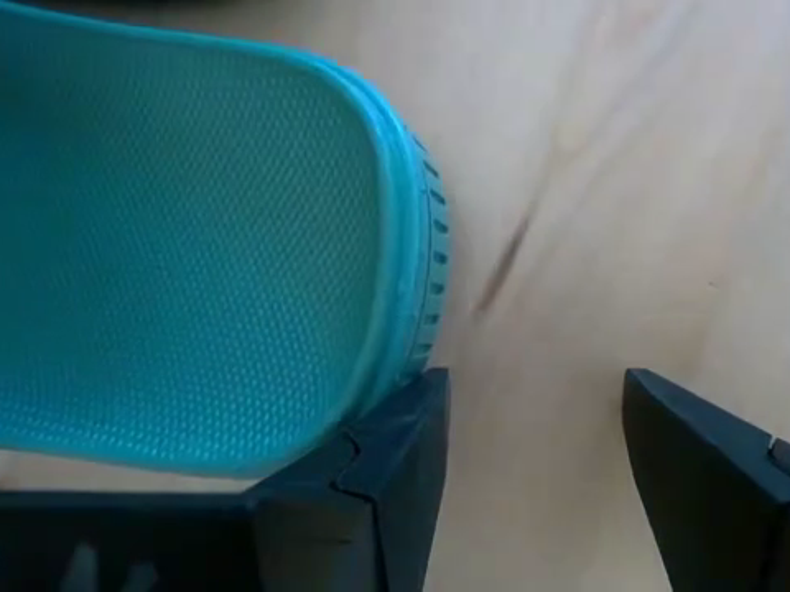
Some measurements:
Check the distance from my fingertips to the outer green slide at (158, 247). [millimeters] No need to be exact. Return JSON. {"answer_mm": 77}
